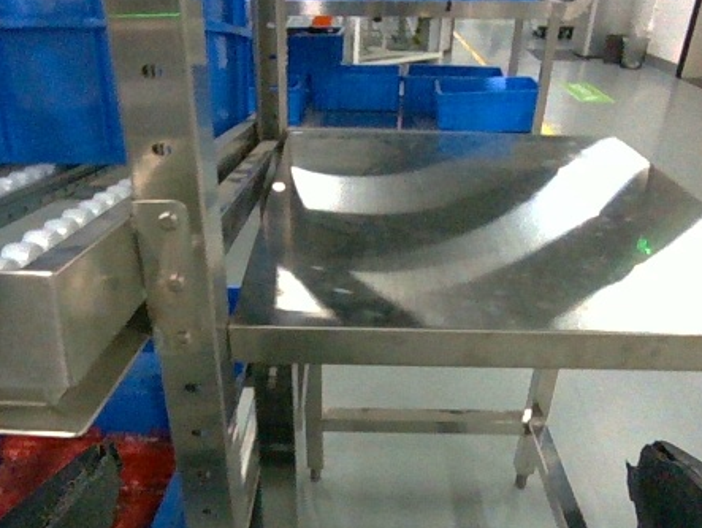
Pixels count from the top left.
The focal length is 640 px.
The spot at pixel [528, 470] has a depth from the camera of 140.5 centimeters.
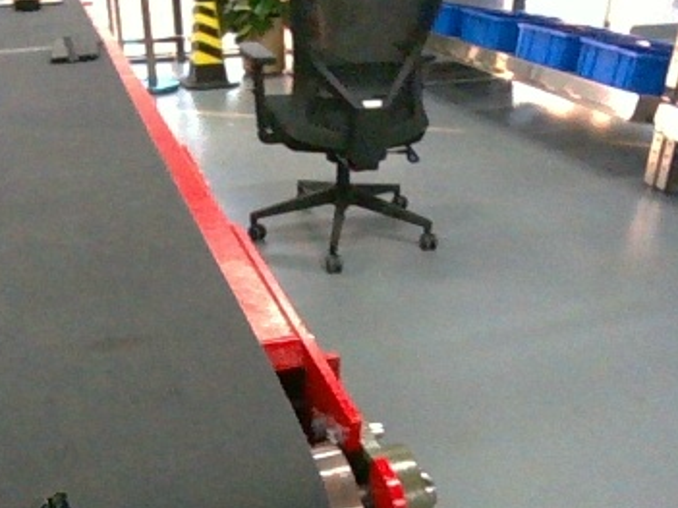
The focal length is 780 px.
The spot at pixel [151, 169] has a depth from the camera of 91.3 centimeters.
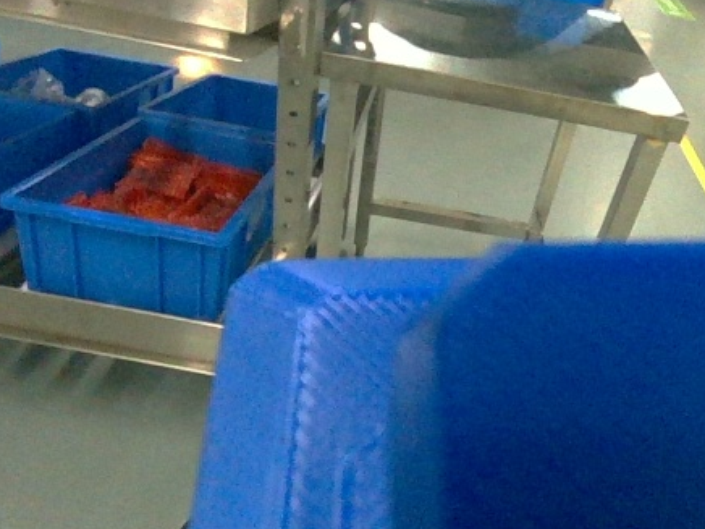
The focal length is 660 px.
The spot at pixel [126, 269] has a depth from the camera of 107.5 centimeters.
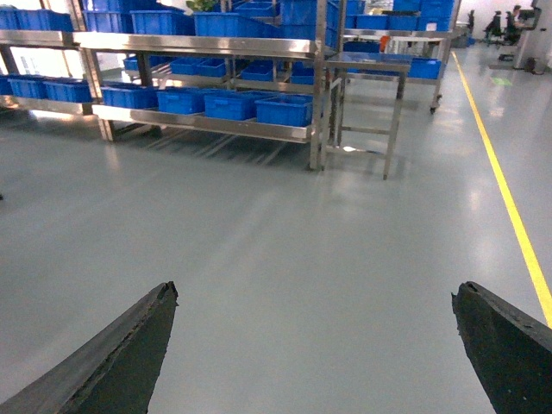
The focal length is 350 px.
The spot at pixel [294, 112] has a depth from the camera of 234.1 centimeters.
